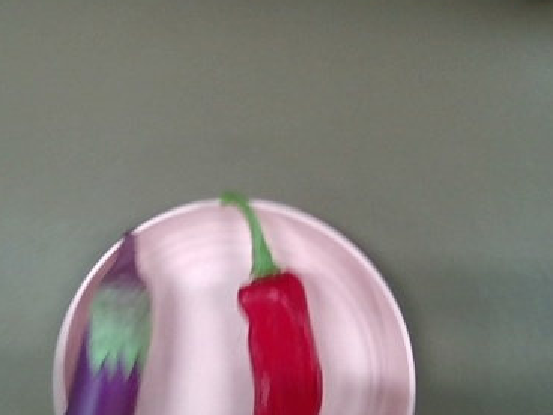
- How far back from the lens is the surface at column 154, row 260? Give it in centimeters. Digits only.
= 34.0
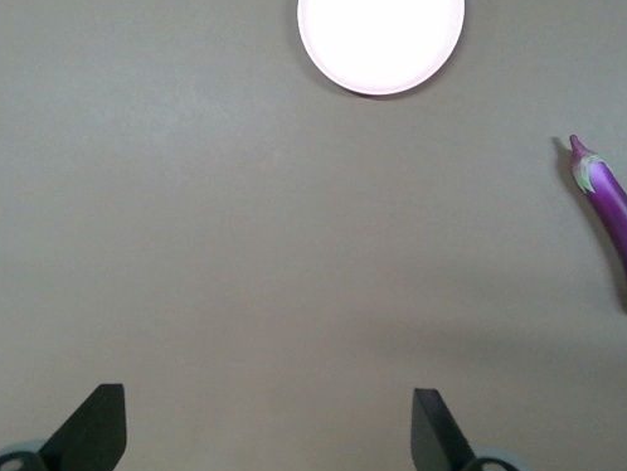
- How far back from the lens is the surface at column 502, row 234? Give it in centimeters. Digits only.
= 63.3
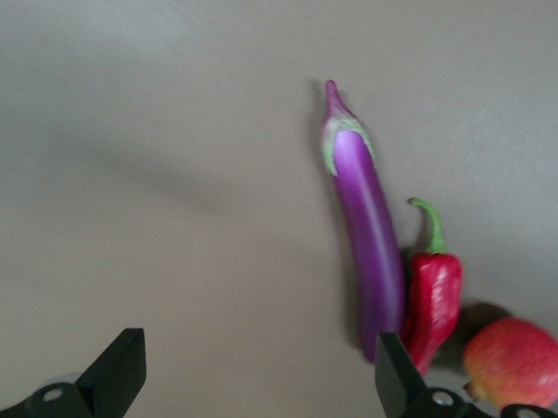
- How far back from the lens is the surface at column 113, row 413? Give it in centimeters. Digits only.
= 12.6
